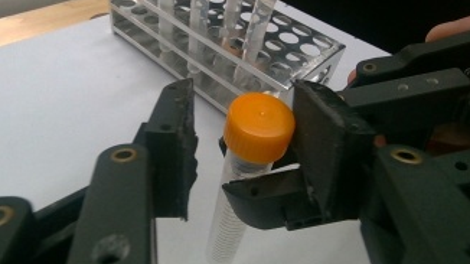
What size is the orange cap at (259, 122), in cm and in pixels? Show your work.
Actual size ≈ 2.2 cm
Edge pixels: (247, 160), (269, 95)
Apparent size = √((269 - 247)² + (160 - 95)²) = 69 px
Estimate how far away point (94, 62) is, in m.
0.35
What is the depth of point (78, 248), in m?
0.05
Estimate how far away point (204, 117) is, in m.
0.30
